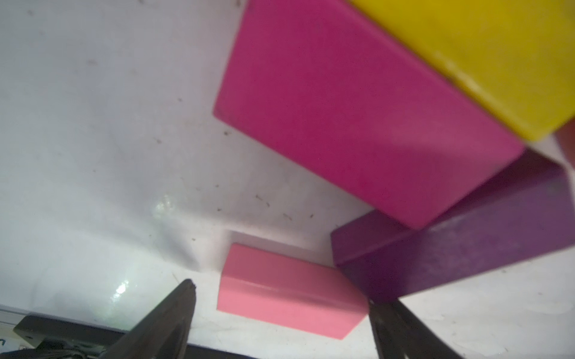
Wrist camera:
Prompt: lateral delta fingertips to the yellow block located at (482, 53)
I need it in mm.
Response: About 33 mm right, I think.

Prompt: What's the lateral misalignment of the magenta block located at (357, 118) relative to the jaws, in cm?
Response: Probably 1.5 cm right.

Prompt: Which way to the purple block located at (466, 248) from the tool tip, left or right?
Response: right

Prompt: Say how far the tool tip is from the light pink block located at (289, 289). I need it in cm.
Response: The fingertips are 2.0 cm from the light pink block located at (289, 289).

